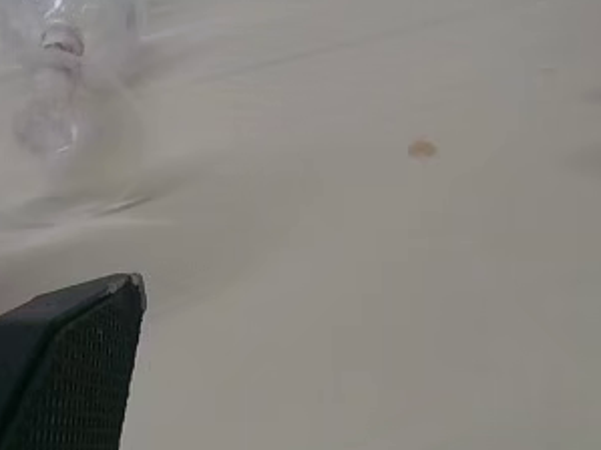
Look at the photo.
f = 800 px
### Estimate the distance from the camera to the point at [29, 318]. Tell me briefly.
Roughly 8.0 cm from the viewpoint.

### How much distance separates the camera from the point at [519, 101]? Tell me briefly.
About 31.0 cm.

### Can you tell how far the point at [151, 37] is from the camera? Tell me briefly.
Close to 39.9 cm.

### Which is closer to the camera if you compare the point at [79, 412] and the point at [270, 109]? Tell me briefly.
the point at [79, 412]

### how far is the point at [99, 169] from the point at [270, 109] in real life
Tell me briefly.
I'd say 7.3 cm.

### depth of the point at [61, 131]
Tell me briefly.
33.2 cm, roughly.

### Work out how far the point at [99, 169] is from the camera's viewpoint. Tell me briefly.
Depth: 31.0 cm.

